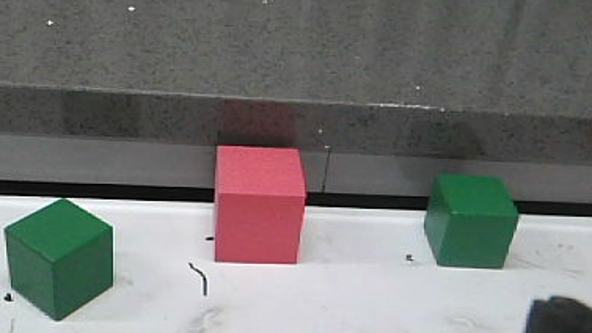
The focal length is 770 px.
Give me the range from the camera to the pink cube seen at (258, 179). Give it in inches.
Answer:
It's about 21 in away.
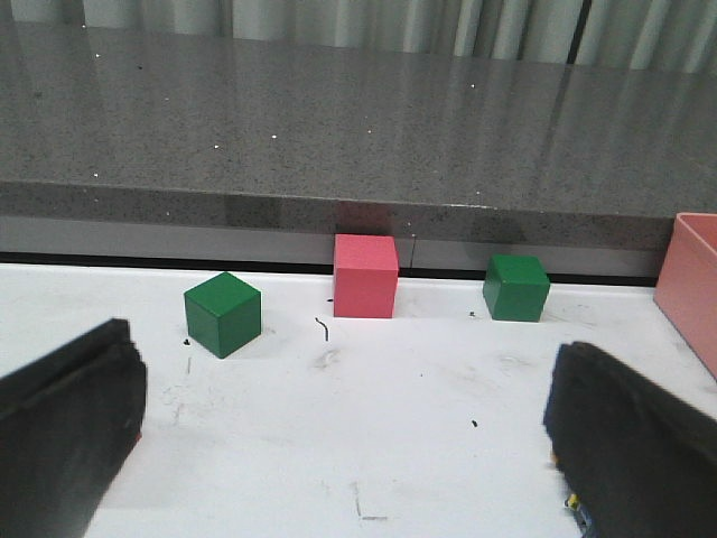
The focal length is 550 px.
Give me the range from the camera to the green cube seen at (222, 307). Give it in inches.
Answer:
It's about 18 in away.
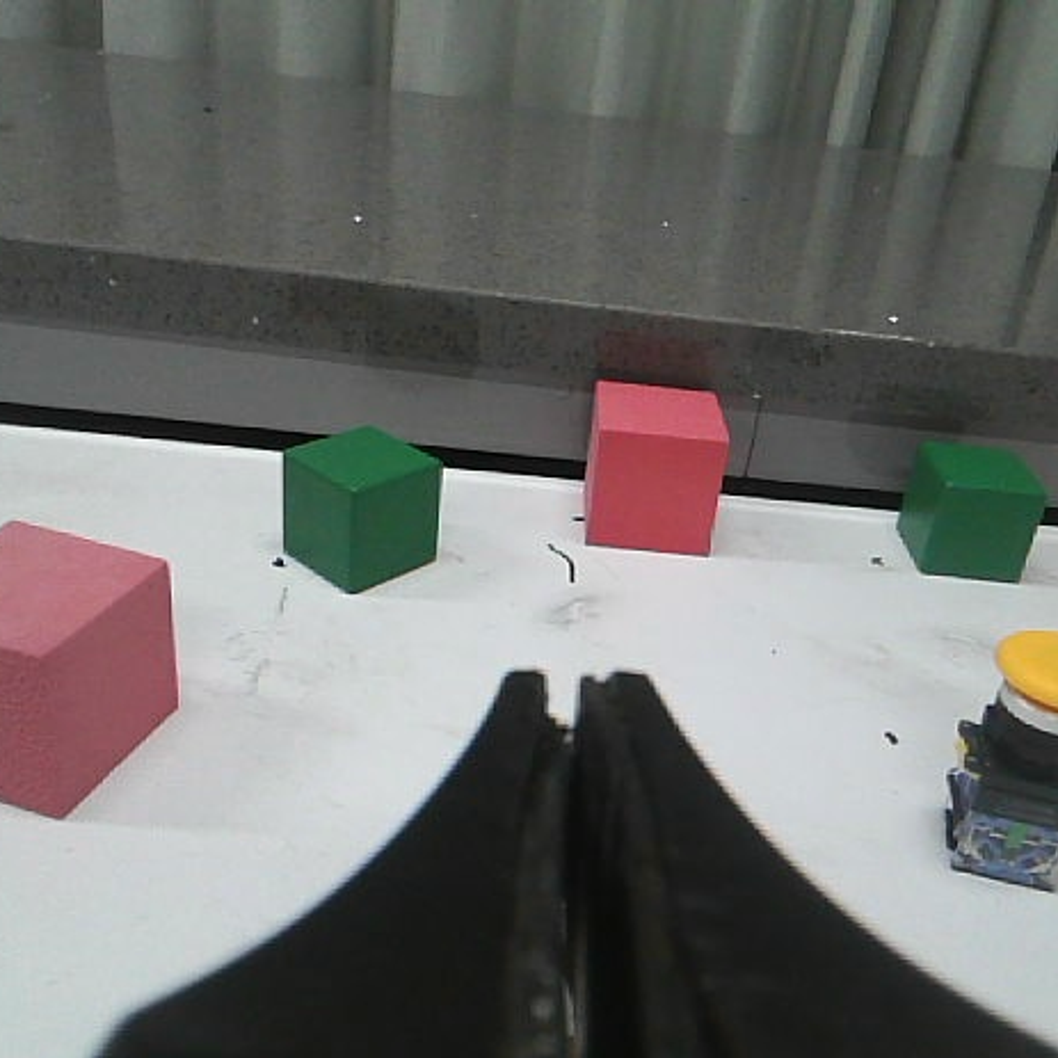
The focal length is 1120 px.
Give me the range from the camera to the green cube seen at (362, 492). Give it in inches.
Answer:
It's about 18 in away.
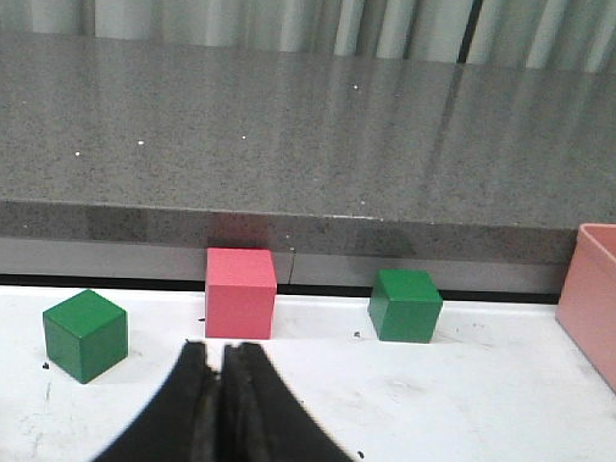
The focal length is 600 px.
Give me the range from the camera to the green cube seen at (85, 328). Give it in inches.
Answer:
It's about 18 in away.
